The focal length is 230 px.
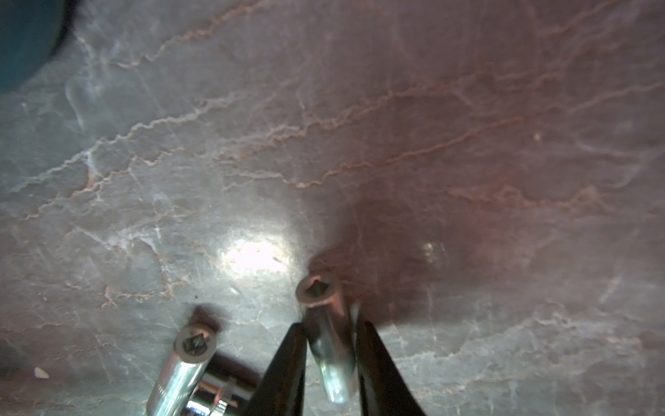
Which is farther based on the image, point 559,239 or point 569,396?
point 569,396

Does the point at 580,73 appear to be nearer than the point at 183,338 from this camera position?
Yes

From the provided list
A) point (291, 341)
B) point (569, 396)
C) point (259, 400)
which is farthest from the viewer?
point (569, 396)

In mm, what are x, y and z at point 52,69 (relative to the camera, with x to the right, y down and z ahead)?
(-87, -39, 74)

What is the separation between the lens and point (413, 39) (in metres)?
0.064

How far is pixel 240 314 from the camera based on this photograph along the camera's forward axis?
103 mm

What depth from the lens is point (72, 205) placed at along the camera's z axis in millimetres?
91

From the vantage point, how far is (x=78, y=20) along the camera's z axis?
0.068 meters

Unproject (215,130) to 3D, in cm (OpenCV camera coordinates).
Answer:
(-3.7, -2.2, 7.6)

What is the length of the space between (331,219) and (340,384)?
2.36 inches

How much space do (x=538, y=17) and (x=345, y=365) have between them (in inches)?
4.58

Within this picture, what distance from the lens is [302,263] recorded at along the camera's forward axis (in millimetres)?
91

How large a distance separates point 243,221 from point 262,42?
0.179 feet

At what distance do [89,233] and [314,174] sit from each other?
9.6cm

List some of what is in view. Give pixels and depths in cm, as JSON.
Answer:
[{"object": "long chrome cylindrical socket", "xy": [329, 359], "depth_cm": 8.7}]

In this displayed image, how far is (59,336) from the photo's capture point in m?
0.118

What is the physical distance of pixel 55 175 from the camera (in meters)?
0.087

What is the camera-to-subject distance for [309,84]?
0.069 meters
